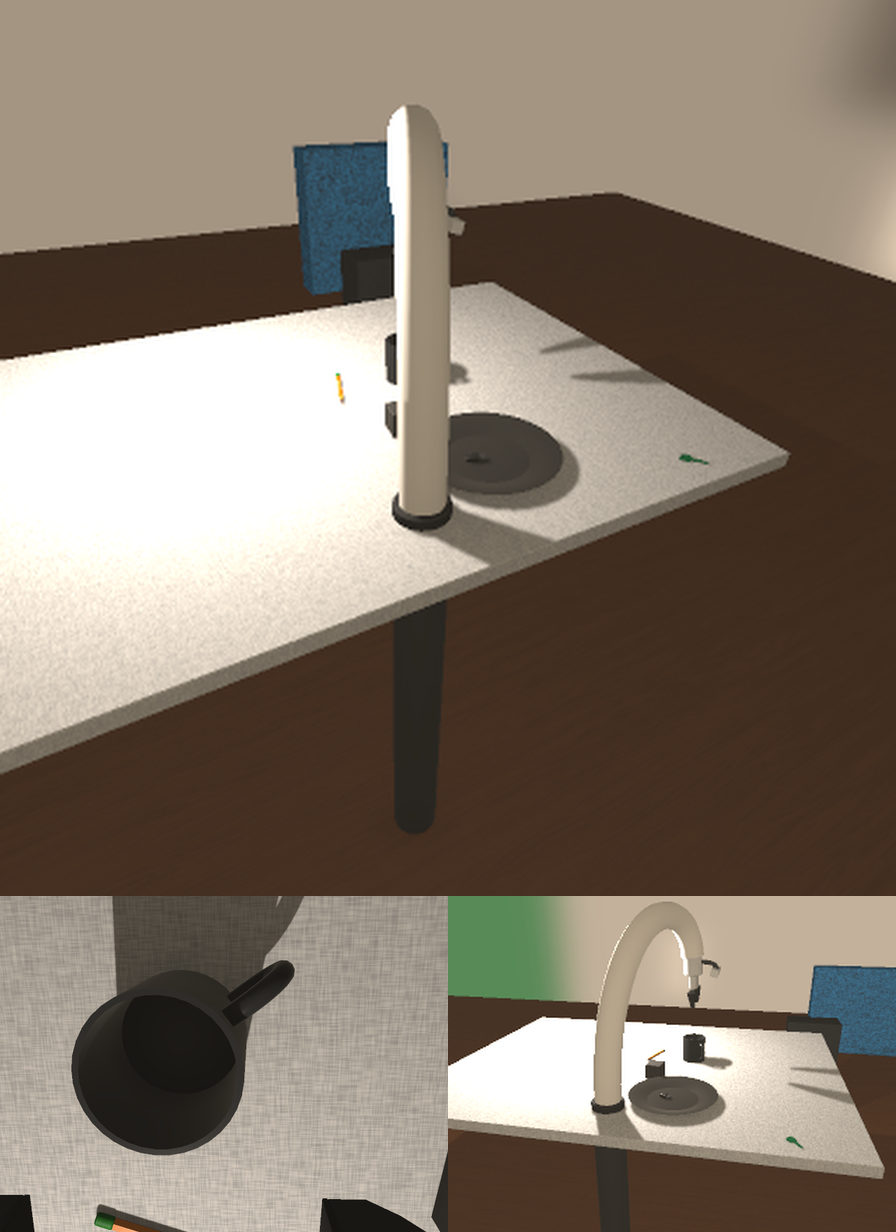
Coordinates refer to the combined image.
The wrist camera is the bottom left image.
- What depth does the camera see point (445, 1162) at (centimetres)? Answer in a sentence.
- From where the picture was taken, point (445, 1162) is about 31.8 centimeters away.
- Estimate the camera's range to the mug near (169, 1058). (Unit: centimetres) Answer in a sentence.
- The range from the camera to the mug near (169, 1058) is 30.8 centimeters.
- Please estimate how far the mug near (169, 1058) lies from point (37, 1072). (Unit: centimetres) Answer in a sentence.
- The straight-line distance between the mug near (169, 1058) and point (37, 1072) is 8.3 centimeters.
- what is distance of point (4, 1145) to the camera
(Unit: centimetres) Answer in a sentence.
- The camera sees point (4, 1145) at a depth of 33.4 centimeters.
